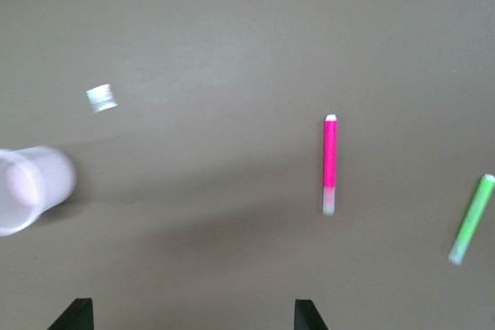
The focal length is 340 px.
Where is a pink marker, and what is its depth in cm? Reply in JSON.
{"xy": [330, 152], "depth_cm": 44.8}
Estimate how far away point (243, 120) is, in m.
0.44
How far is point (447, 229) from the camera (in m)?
0.48
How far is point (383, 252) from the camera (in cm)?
48.5
